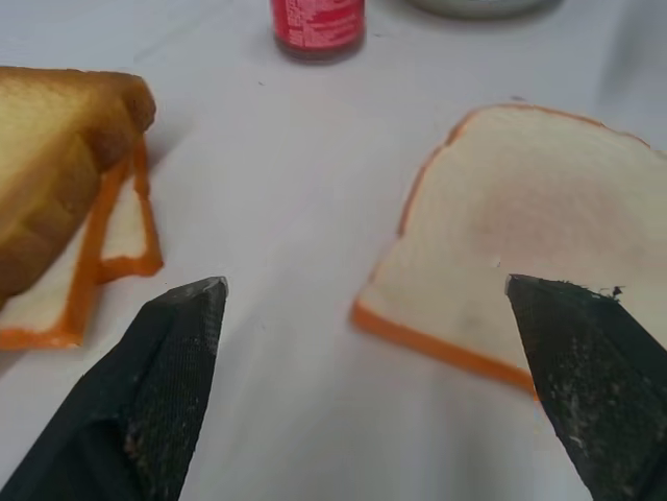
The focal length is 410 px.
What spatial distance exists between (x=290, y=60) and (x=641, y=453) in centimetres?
25.1

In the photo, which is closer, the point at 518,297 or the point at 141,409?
the point at 141,409

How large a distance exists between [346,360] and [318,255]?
4.5cm

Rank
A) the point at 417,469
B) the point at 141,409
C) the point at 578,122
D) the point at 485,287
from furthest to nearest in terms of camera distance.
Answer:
the point at 578,122, the point at 485,287, the point at 417,469, the point at 141,409

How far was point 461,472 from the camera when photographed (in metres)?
0.119

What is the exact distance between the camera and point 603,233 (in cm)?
15.3

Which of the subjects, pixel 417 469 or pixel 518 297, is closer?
pixel 518 297

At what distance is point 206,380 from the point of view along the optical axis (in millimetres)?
88

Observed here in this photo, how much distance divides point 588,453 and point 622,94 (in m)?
0.219

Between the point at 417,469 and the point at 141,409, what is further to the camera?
the point at 417,469

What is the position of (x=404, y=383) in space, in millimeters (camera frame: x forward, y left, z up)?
(135, -23, -43)

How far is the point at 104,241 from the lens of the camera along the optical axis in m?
0.157

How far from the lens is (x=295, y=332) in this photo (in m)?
0.147

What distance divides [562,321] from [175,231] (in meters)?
0.151

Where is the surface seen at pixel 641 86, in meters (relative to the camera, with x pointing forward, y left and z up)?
(0.221, -0.167, 0.091)

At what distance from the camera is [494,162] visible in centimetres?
17.6

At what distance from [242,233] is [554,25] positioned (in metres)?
0.245

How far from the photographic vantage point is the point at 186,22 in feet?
0.932

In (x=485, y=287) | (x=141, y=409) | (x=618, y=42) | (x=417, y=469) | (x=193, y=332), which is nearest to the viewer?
(x=141, y=409)

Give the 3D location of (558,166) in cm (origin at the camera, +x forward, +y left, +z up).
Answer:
(17.3, -9.5, 3.6)

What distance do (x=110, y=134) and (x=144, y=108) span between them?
0.020 m

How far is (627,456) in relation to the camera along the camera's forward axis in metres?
0.063

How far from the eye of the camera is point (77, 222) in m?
0.145
